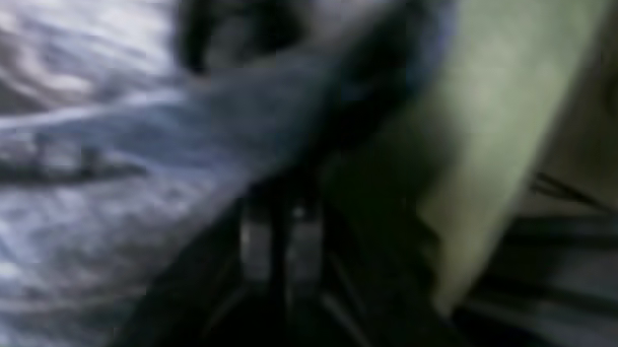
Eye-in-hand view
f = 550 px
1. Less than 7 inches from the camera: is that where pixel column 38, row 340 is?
yep
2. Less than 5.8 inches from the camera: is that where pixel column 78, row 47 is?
yep
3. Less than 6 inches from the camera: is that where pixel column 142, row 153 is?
yep
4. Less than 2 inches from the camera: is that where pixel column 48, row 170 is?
nope
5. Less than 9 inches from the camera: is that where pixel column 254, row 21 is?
yep
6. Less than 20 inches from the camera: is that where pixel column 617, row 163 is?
nope
